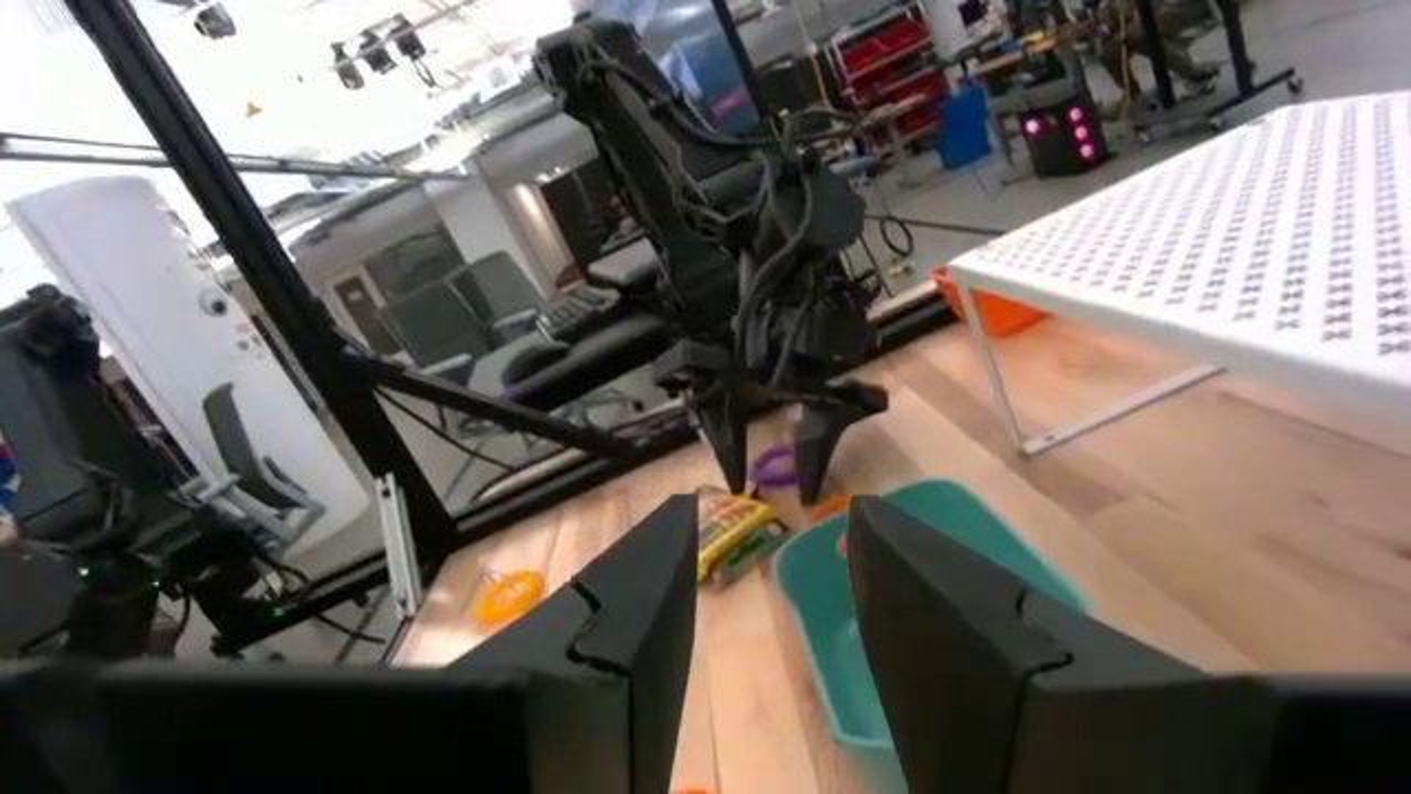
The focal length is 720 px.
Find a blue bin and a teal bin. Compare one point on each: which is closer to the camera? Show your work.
Blue bin: pixel (962, 135), depth ≈ 507.0 cm
Teal bin: pixel (810, 570), depth ≈ 36.5 cm
Depths: 36.5 < 507.0
Closer to the camera: teal bin
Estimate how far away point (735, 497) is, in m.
0.546
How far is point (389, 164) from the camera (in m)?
4.197
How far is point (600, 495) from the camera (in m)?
0.737
